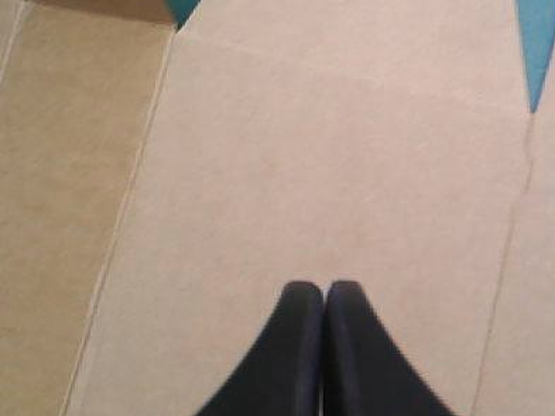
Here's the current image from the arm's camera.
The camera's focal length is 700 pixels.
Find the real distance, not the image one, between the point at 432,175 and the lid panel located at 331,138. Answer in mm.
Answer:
54 mm.
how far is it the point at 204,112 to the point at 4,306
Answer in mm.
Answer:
142 mm.
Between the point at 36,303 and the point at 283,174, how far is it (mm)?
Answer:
142 mm.
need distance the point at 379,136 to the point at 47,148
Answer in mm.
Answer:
175 mm.
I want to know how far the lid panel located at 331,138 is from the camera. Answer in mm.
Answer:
350 mm.
